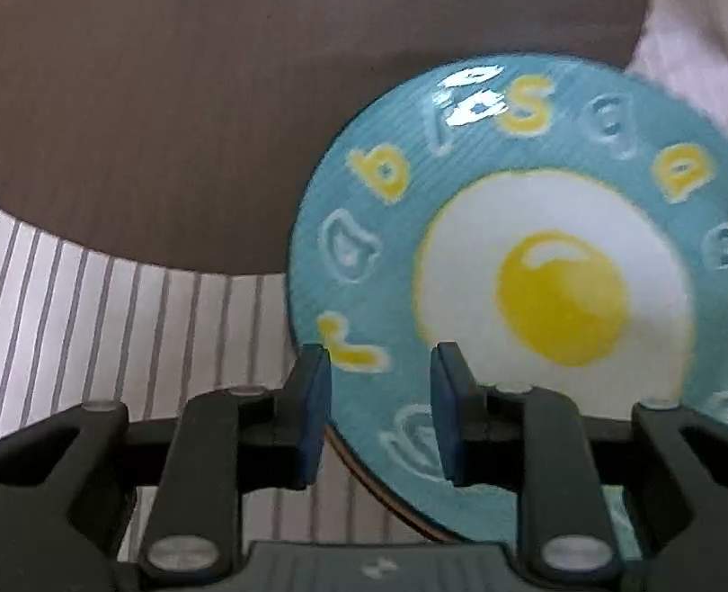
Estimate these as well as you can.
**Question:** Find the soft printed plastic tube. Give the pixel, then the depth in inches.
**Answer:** not in frame

**Question:** From where this photo was taken, how far away is the spot at pixel (152, 243)? (in inches)
**Answer:** 10.7

**Question:** the spot at pixel (84, 172) further than 7 inches from cam
Write 1 for yes and 0 for no.
**Answer:** 1

